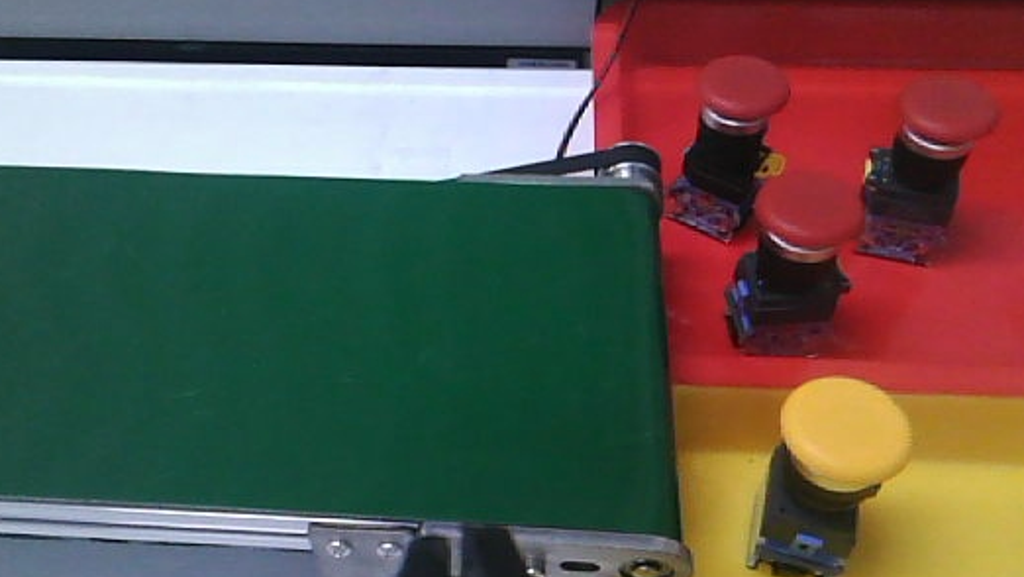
(1) If x were measured rightward from the left edge, which of the red tray at pixel x=987, y=318 and the image centre would have the higher x, the centre or the object? Answer in JSON.
Solution: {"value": "the object"}
(2) Does the red button at pixel x=742, y=87 lie within pixel columns 0 to width / 2? Answer in JSON.
Solution: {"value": "no"}
